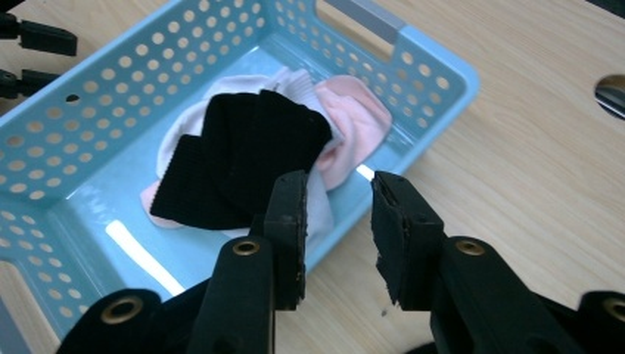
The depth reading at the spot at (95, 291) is 24cm.
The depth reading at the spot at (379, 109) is 27cm.
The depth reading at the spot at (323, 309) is 23cm.
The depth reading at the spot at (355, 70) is 27cm.
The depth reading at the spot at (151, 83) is 26cm.
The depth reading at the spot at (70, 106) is 23cm.
